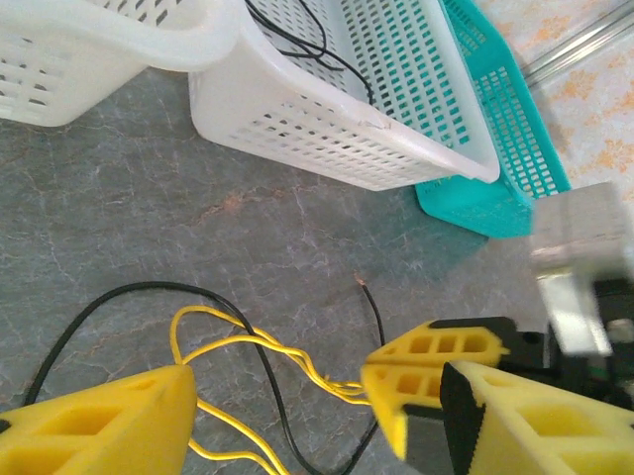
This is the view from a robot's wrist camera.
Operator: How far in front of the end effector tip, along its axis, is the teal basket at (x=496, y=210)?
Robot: Roughly 30.1 cm.
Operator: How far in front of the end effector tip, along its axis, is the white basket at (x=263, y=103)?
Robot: Roughly 14.3 cm.
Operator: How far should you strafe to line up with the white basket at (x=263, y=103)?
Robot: Estimate: 2.9 cm left.
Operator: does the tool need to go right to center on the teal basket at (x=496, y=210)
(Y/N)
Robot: Y
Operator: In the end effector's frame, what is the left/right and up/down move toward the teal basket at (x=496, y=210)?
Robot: It's 18.2 cm right and 7.4 cm down in the gripper's frame.
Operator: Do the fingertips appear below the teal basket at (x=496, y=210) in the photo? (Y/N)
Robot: Y.
